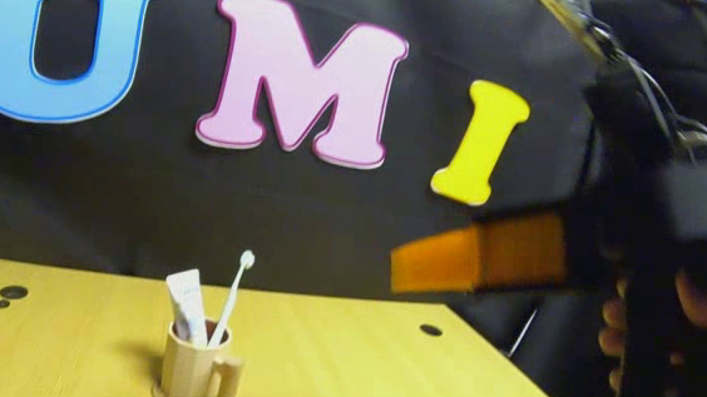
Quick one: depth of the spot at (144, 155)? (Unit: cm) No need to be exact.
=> ~61 cm.
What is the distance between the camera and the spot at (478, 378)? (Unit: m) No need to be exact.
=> ~0.66 m.
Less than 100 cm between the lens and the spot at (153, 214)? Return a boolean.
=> True
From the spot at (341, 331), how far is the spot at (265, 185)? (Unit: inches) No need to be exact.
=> ~13 in.
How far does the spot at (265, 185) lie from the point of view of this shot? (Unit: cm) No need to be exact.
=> ~72 cm.
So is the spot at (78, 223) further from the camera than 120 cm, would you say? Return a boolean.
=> False
